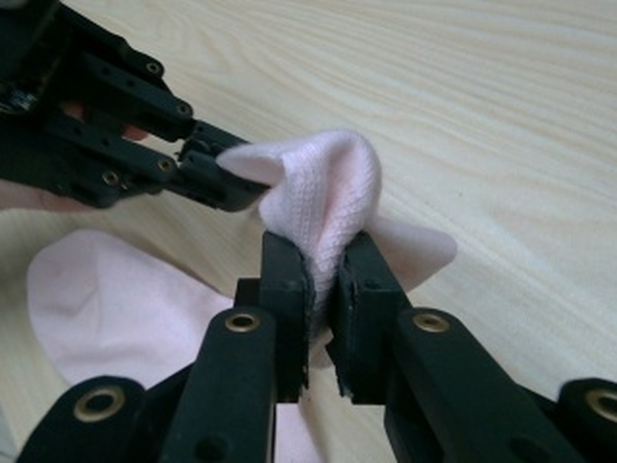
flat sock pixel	(118, 298)
